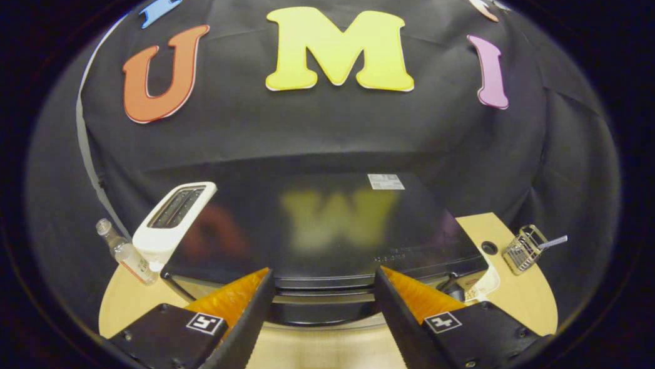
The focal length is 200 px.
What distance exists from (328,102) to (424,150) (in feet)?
0.939

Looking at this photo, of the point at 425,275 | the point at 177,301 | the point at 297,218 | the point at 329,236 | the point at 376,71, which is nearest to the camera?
the point at 425,275

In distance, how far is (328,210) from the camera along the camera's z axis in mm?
228

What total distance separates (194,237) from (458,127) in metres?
0.641

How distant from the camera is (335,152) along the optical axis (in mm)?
474

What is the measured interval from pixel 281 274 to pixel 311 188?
152mm

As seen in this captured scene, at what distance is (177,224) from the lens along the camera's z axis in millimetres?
250

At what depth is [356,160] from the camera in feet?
1.596

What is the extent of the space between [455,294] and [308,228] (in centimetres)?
18.4

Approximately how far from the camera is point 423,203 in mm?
238

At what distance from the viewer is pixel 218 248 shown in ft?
0.550

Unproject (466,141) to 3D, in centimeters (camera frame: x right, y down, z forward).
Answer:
(41.3, -15.3, 48.3)

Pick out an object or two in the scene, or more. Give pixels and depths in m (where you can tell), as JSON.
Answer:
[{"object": "wooden table", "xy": [308, 361]}, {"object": "black toaster oven", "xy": [326, 228], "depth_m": 0.198}, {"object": "small wire basket", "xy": [523, 249]}, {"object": "white toaster", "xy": [173, 220], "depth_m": 0.260}, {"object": "clear bottle", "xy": [123, 254]}]

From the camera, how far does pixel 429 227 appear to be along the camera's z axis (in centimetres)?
19.4

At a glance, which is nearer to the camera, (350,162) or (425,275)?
(425,275)

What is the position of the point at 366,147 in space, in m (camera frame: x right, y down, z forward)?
(0.094, -0.103, 0.476)

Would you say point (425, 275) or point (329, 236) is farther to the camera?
point (329, 236)

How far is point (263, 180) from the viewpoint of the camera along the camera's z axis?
0.304 meters
